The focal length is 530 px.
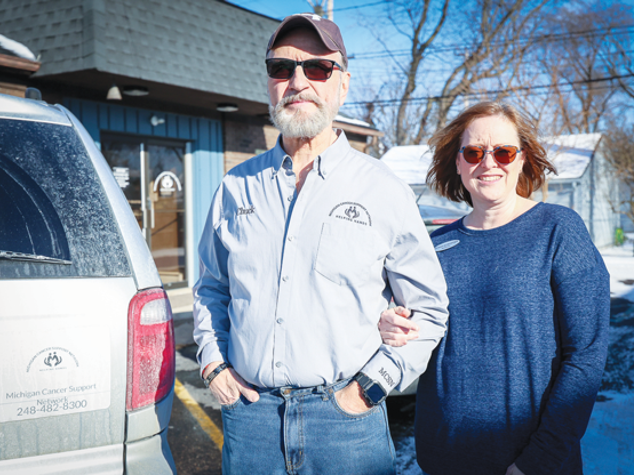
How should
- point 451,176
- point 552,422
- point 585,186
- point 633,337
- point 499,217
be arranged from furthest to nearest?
point 585,186 > point 633,337 > point 451,176 > point 499,217 > point 552,422

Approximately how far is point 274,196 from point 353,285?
0.42m

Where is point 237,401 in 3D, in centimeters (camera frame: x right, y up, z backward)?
(-26, -54, -175)

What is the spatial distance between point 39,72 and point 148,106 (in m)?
1.89

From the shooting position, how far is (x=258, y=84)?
345 inches

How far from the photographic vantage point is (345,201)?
1.74 m

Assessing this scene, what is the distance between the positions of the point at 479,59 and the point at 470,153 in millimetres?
20229

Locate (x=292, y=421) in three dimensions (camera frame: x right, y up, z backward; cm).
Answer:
(-8, -58, -166)

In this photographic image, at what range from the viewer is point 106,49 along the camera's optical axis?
21.8ft

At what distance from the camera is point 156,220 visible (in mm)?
8982

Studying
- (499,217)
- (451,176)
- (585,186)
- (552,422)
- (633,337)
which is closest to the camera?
(552,422)

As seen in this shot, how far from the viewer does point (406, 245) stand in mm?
1758

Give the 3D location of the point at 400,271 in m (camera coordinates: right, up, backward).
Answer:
(0.28, -0.11, -1.75)

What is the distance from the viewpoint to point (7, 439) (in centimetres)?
153

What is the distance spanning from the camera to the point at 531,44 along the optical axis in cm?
2022

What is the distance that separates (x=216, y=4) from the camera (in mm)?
8205

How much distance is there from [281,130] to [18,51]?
6.52 metres

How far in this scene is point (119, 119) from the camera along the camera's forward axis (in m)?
8.23

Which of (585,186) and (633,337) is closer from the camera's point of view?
(633,337)

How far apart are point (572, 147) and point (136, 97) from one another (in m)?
16.6

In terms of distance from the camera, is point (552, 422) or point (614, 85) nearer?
point (552, 422)

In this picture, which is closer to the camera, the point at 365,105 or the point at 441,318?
the point at 441,318

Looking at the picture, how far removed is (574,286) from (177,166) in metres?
8.45
